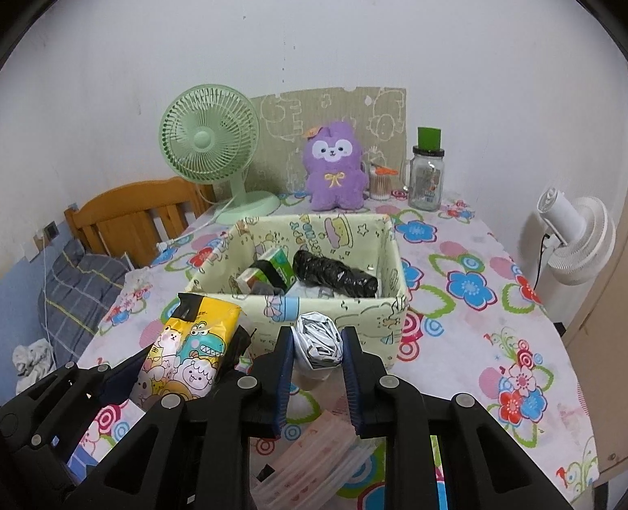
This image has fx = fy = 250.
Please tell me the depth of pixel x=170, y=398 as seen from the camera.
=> 62mm
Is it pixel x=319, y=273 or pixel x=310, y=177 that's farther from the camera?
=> pixel x=310, y=177
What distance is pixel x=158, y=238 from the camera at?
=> 827mm
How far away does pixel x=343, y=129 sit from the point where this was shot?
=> 547mm
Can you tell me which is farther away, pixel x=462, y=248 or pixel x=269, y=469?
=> pixel x=462, y=248
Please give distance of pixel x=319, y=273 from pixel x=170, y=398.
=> 217mm
